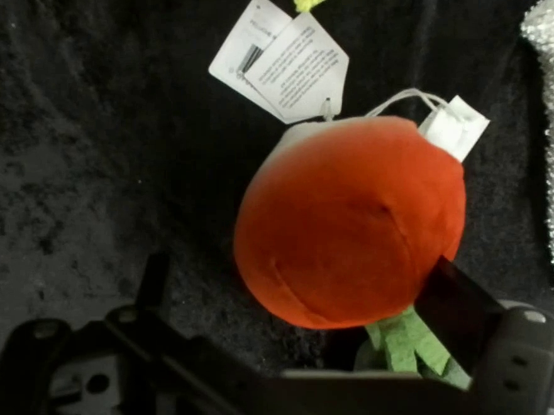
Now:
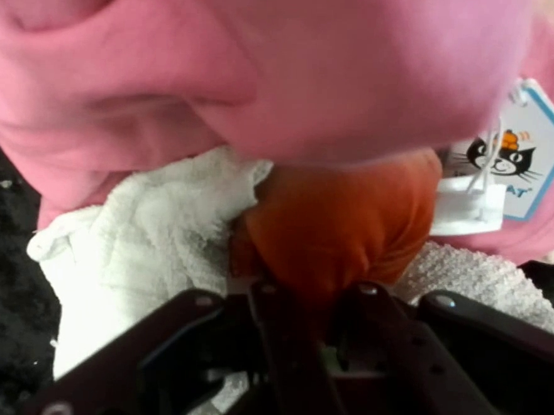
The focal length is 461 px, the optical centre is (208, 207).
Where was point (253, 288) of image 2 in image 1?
on the gripper
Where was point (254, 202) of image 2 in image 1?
out of view
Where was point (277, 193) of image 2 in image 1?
out of view
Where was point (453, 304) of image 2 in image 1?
on the gripper
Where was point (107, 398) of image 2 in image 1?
on the gripper
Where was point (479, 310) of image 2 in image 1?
on the gripper
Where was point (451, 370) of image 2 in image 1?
on the gripper
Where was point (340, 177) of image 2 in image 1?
out of view
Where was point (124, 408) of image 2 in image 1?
on the gripper
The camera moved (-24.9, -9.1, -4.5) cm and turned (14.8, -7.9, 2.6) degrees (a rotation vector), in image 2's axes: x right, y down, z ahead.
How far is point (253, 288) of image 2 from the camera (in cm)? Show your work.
Match in image 1: it moves with the camera, so can't triangulate
Depth ≈ 12.7 cm
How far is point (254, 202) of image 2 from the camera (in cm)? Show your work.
Match in image 1: out of view, so can't triangulate
Depth ≈ 13.8 cm
